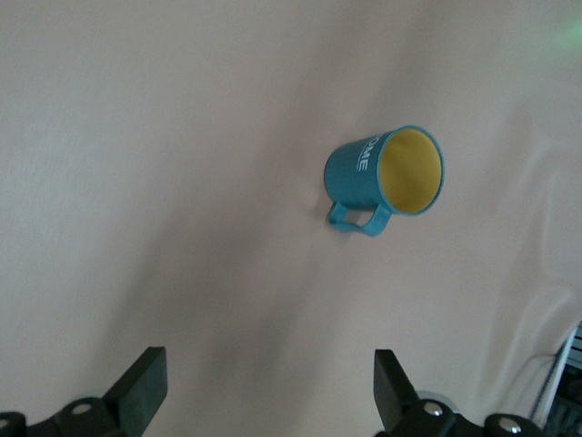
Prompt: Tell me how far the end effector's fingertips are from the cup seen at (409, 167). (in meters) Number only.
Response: 0.255

